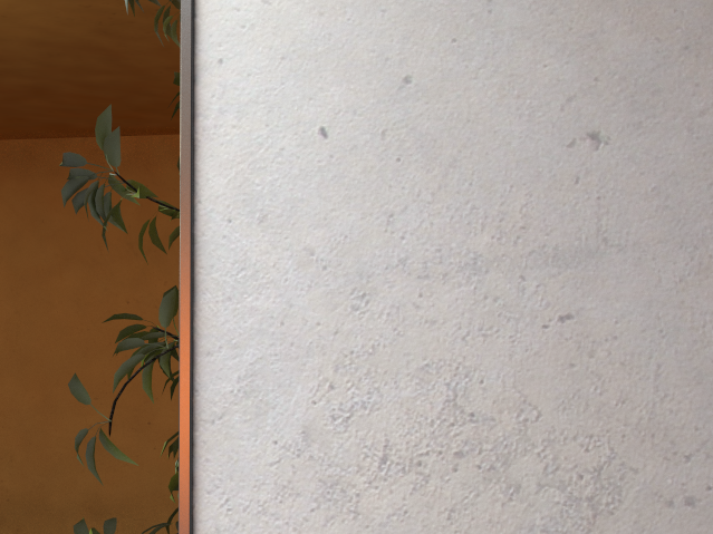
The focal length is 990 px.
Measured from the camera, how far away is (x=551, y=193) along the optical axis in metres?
1.53

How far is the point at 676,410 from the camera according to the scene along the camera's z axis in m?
1.48

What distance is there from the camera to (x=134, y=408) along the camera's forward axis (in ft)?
24.8

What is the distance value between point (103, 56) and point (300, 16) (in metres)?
4.24

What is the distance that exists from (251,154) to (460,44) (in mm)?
378

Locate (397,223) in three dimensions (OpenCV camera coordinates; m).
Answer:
(0.07, -0.07, 1.57)

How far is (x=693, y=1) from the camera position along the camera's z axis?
152cm

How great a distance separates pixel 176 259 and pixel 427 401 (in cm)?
622

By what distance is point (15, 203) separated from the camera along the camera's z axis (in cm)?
782

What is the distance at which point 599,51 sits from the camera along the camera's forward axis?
1.53 metres

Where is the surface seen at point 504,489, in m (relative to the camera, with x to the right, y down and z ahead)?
(0.23, 0.34, 1.51)

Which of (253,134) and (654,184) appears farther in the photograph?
(253,134)

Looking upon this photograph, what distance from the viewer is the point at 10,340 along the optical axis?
25.4ft

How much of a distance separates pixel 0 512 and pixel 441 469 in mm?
6906

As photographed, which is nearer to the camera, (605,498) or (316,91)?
(605,498)

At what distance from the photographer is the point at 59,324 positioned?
7.69 metres

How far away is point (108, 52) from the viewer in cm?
552

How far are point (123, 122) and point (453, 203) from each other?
6034 mm

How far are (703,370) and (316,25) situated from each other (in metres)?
0.82

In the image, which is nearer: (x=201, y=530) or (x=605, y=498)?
(x=605, y=498)

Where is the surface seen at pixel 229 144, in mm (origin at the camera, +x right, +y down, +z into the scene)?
(-204, -198, 1618)
